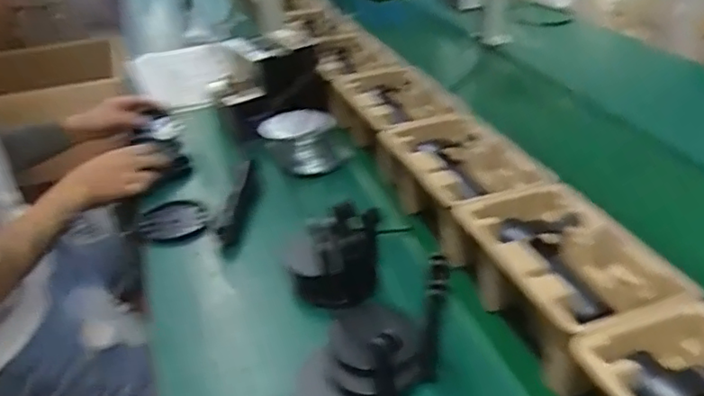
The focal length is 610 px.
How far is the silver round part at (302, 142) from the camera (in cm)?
104.7
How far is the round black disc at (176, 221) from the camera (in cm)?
91.5
